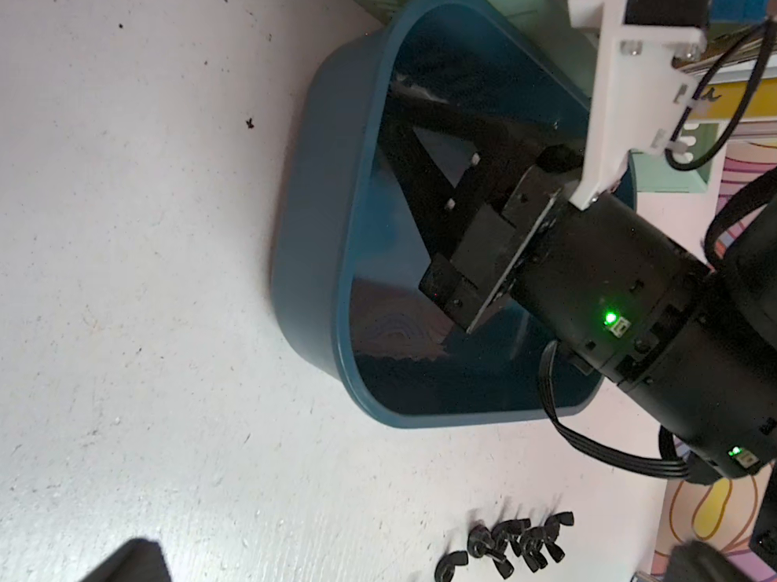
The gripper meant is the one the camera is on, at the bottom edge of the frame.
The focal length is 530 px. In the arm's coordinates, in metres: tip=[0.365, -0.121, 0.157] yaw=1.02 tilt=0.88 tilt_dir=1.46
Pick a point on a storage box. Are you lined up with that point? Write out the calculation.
Storage box: pixel (311, 234)
Where the gripper would land if it went straight down: (125, 385)
Error right in the image ≈ 0.056 m
Error up in the image ≈ 0.051 m
Image right, in the arm's axes = (cos(yaw), sin(yaw)) = (cos(1.02), sin(1.02)) = (0.523, 0.852)
Image up, in the arm's axes = (-sin(yaw), cos(yaw)) = (-0.852, 0.523)
Move = error right * image right + error up * image up = 0.056 * (0.523, 0.852) + 0.051 * (-0.852, 0.523) = (-0.014, 0.074) m
New position = tip + move = (0.365, -0.121) + (-0.014, 0.074) = (0.351, -0.047) m
Length of the move = sqrt((-0.014)^2 + 0.074^2) = 0.075 m
Lined up (within 0.02 m)? 0.075 >= 0.02, so no
